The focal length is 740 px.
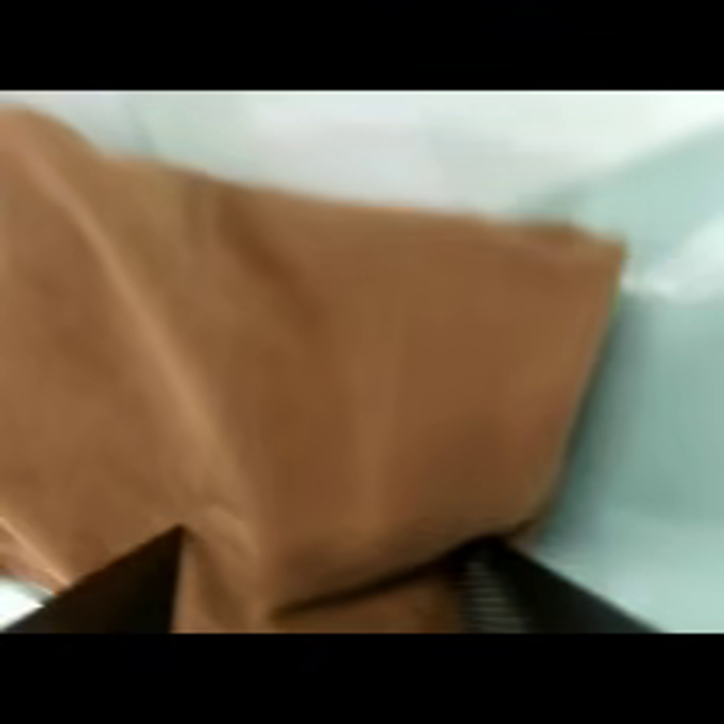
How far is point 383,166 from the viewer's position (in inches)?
5.98

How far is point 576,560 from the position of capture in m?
0.160

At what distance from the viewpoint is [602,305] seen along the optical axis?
0.134 metres

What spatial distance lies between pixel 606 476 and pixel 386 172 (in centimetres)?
7.6

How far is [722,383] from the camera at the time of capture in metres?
0.128

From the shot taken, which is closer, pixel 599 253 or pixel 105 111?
pixel 599 253

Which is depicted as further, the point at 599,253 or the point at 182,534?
the point at 182,534

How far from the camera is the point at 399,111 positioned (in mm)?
145

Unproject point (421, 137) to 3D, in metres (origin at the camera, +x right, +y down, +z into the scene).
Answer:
(0.021, -0.052, 0.145)

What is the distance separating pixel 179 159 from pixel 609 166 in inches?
4.11

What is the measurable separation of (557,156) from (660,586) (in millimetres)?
87

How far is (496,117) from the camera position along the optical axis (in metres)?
0.135

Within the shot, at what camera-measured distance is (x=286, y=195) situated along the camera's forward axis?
168 millimetres

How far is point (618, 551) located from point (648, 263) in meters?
0.060

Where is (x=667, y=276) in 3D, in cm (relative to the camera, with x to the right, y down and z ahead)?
(6.1, -2.2, 12.8)

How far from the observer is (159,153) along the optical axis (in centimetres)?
18.9

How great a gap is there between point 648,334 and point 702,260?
0.051ft

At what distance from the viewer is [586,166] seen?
0.129m

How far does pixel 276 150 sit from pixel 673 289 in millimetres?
88

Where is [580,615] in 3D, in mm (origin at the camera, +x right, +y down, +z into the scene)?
(50, 40, 139)
